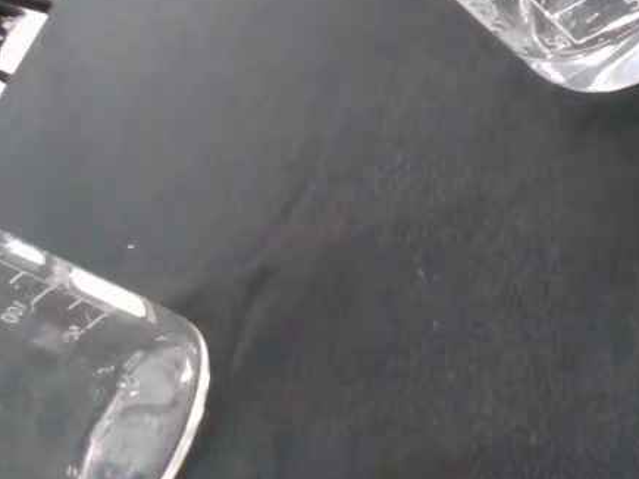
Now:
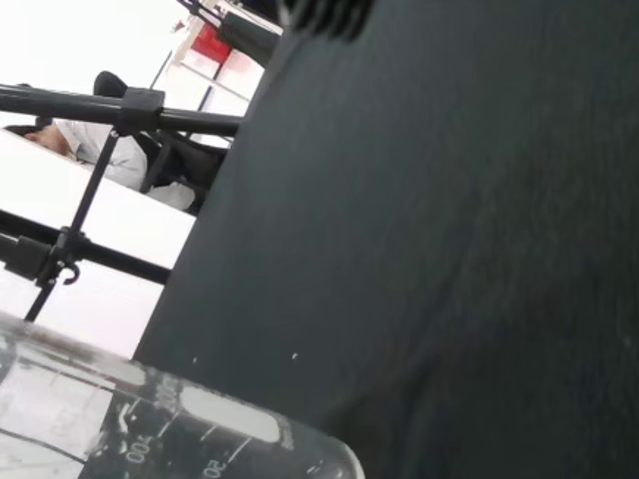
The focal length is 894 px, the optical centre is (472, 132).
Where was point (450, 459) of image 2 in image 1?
[280, 337]
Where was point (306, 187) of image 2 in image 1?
[141, 92]
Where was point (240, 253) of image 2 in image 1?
[61, 139]
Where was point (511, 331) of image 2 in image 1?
[337, 253]
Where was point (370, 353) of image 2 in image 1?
[212, 253]
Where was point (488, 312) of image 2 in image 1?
[320, 236]
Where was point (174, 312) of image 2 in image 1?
out of view
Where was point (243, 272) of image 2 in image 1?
[66, 159]
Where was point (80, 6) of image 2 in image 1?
out of view
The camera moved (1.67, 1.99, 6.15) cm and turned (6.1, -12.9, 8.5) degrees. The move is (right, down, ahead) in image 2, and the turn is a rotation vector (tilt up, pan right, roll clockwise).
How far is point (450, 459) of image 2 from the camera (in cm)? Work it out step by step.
Same point in image 1: (280, 337)
Lens distortion: small
With the camera's turn undone = (280, 337) rotated by (-6.1, 12.9, -8.5) degrees = (521, 447)
Shift in x = 521 − 450 = 71 px
Pixels from centre = 521 − 472 = 49 px
Depth = (focal length × move right − pixels from centre × move ahead) ÷ shift = (894 × 1.67 − 49 × 6.15) ÷ 71 = (1492.98 − 301.35) ÷ 71 = 1191.63 ÷ 71 = 16.8 cm
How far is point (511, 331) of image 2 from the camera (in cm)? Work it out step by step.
Same point in image 1: (337, 253)
Lens distortion: small
With the camera's turn undone = (337, 253) rotated by (-6.1, 12.9, -8.5) degrees = (565, 355)
Shift in x = 565 − 511 = 54 px
Pixels from centre = 565 − 472 = 93 px
Depth = (focal length × move right − pixels from centre × move ahead) ÷ shift = (894 × 1.67 − 93 × 6.15) ÷ 54 = (1492.98 − 571.95) ÷ 54 = 921.03 ÷ 54 = 17.1 cm
